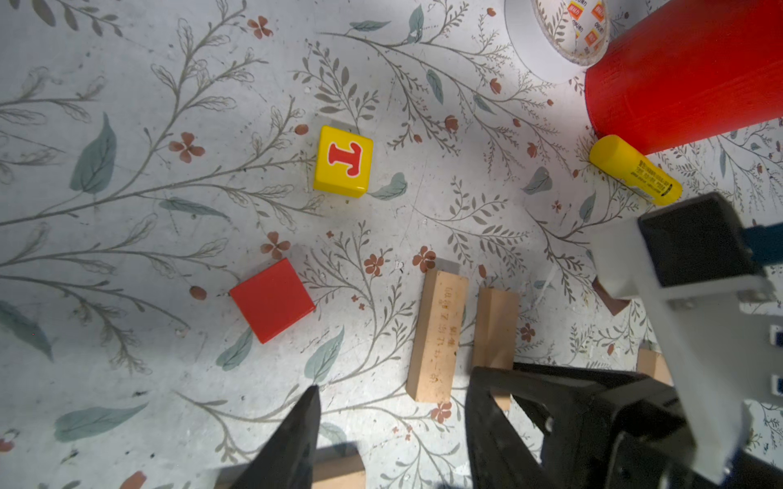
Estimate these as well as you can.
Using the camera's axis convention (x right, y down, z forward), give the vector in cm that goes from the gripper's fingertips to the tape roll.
(12.4, -19.0, 11.3)

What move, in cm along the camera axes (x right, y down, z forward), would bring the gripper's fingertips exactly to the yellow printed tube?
(18.9, -12.0, 13.7)

